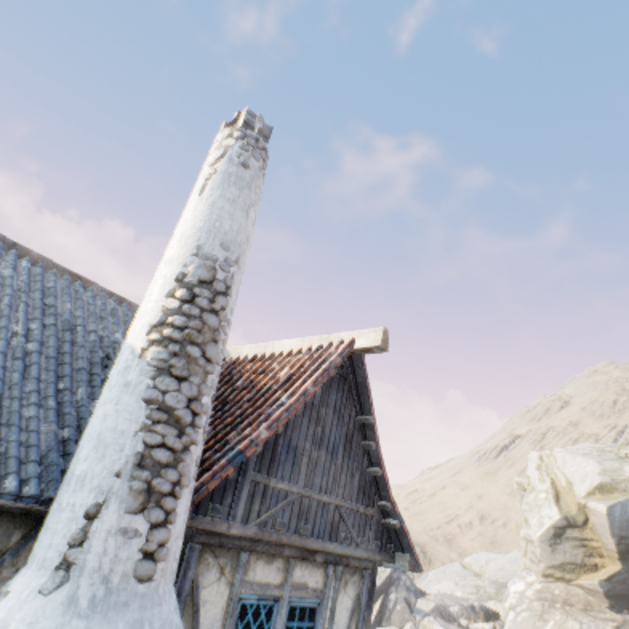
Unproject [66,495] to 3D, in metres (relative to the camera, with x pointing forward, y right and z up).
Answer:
(4.75, -2.16, -1.59)

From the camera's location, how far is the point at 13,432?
16.9 ft

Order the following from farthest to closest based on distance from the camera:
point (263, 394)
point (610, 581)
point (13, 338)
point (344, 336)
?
point (610, 581) → point (344, 336) → point (263, 394) → point (13, 338)

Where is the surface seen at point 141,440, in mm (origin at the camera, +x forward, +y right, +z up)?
(4847, -1549, -1145)

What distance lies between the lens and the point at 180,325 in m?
5.38

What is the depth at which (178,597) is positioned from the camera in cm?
550

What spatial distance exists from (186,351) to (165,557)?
1880 millimetres

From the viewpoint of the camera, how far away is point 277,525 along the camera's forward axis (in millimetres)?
6432

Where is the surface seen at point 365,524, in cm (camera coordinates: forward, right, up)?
(788, 81, -320)

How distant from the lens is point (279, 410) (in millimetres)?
6625

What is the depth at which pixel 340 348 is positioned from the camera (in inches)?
305

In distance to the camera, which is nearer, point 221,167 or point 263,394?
point 221,167

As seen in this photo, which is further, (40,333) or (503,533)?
(503,533)

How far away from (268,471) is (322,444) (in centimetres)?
110

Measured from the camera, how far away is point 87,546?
4.46 m

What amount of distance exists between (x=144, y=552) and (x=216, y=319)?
2.29 m

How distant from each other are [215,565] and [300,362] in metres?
2.93

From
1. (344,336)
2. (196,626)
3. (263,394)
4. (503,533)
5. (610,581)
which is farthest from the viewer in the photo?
(503,533)

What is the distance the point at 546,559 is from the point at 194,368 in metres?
34.2

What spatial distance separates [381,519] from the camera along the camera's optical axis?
8.22 m

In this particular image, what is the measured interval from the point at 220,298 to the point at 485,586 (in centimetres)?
3930

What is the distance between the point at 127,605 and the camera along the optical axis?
4390 millimetres

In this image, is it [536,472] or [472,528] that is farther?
[472,528]
